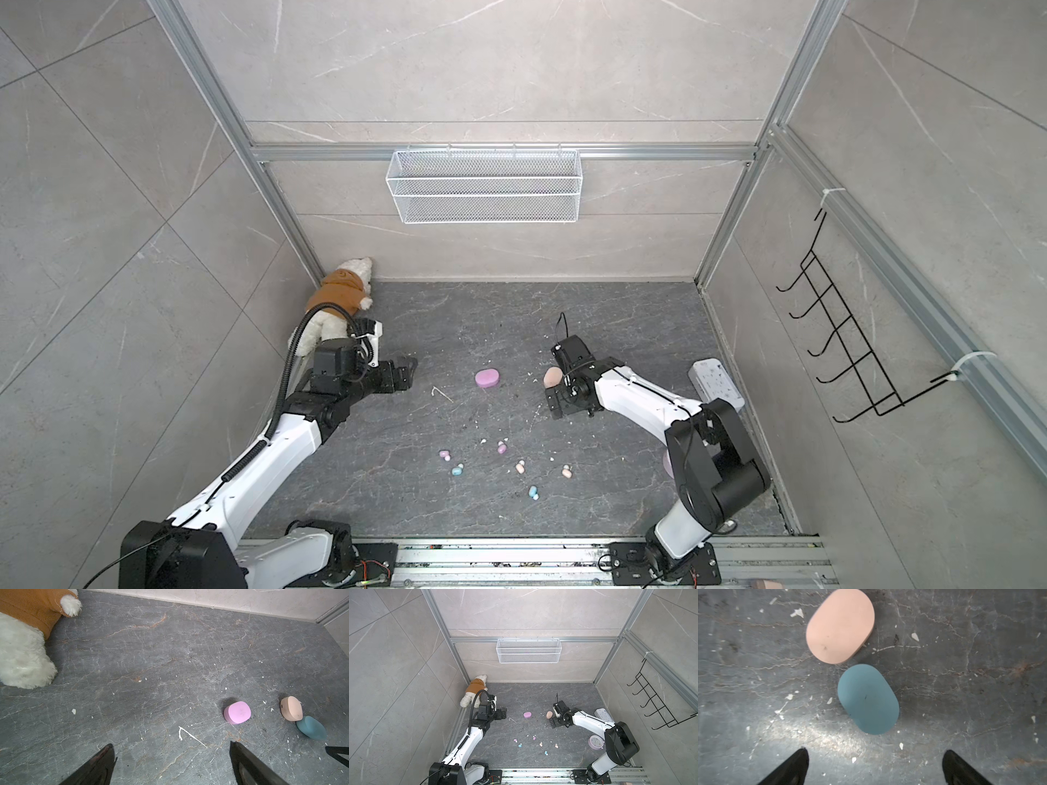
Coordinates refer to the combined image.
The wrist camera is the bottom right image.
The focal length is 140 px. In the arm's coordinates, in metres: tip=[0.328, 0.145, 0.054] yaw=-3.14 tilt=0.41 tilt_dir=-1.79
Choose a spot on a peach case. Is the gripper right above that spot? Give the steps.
Peach case: pixel (840, 624)
Where the gripper would land: (874, 727)
Gap right in the picture ≈ -0.028 m
Gap up in the picture ≈ 0.086 m
Picture right, in the arm's axes = (cos(yaw), sin(yaw)) = (cos(-3.14), sin(-3.14)) = (-1.000, -0.002)
Picture up, in the arm's axes = (-sin(yaw), cos(yaw)) = (0.002, -1.000)
Move = gap right · picture right + gap up · picture up = -0.028 · (-1.000, -0.002) + 0.086 · (0.002, -1.000) = (0.028, -0.086) m
Goal = tip + move = (0.328, 0.145) + (0.028, -0.086) = (0.356, 0.059) m
Length of the move = √(0.028² + (-0.086)²) = 0.090 m
Lined up (within 0.02 m)? 0.090 ≥ 0.02, so no
